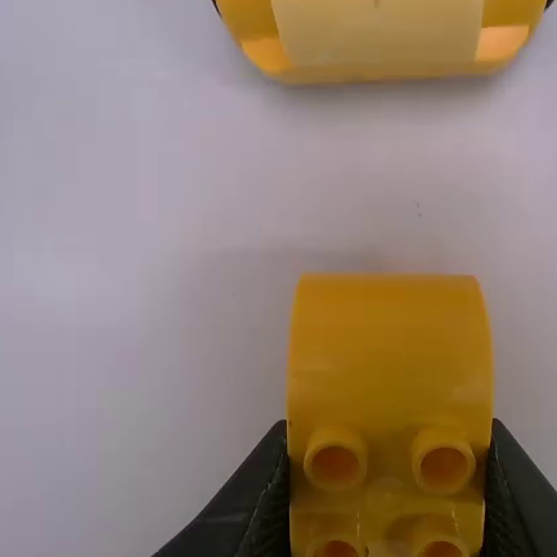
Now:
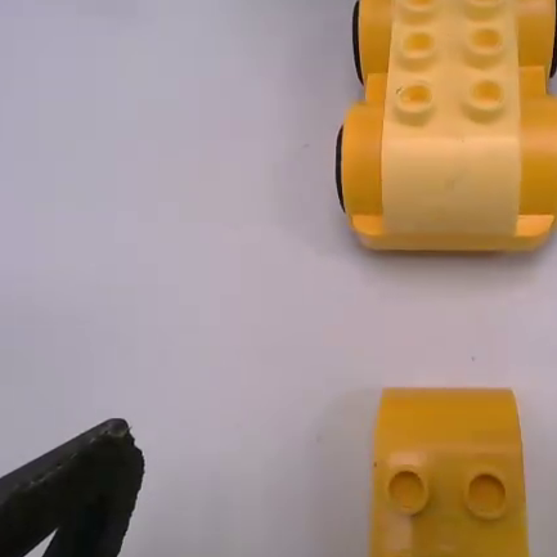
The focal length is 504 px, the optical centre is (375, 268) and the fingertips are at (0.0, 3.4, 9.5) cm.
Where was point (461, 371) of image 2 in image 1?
[406, 230]
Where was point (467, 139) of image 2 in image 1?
out of view
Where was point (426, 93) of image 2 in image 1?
out of view
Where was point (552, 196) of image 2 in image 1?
out of view
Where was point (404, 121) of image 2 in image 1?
out of view
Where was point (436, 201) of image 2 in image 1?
[356, 24]
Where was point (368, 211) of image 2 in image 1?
[260, 32]
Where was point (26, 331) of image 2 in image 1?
out of view
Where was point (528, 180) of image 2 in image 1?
out of view
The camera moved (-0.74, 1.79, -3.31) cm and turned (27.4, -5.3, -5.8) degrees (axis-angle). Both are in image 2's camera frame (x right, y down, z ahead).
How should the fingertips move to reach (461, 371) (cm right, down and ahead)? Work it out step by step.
In image 1: (406, 230)
Lens distortion: small
Corrected for the turn = (406, 230) rotated by (-27.4, 5.3, 5.8) degrees = (450, 490)
Parallax in y = 490 - 371 = 119 px
Pixels from centre = 490 - 268 = 222 px
Depth = (focal length · move down - pixels from centre · move ahead) / parallax = (504 · 1.79 - 222 · (-3.31)) / 119 = (902.16 - (-734.82)) / 119 = 1636.98 / 119 = 13.8 cm
Right of the camera = (x - centre x) · depth / focal length = (461 - 375) · 13.8 / 504 = 2.4 cm
Down from the camera = (y - centre y) · depth / focal length = (371 - 268) · 13.8 / 504 = 2.8 cm
Offset = (right, down, depth) - fingertips = (2.4, 2.8, 13.8) - (0.0, 3.4, 9.5) = (2.4, -0.6, 4.3) cm
Would closing now pinch that exact spot? no
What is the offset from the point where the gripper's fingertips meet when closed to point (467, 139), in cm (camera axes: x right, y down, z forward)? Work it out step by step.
In image 1: out of view, so can't triangulate
Estimated depth ≈ 11.5 cm
Right of the camera = (x - centre x) · depth / focal length = (467 - 375) · 11.5 / 504 = 2.1 cm
Down from the camera = (y - centre y) · depth / focal length = (139 - 268) · 11.5 / 504 = -2.9 cm
Offset = (right, down, depth) - fingertips = (2.1, -2.9, 11.5) - (0.0, 3.4, 9.5) = (2.1, -6.3, 2.0) cm
Would closing now pinch that exact spot? no
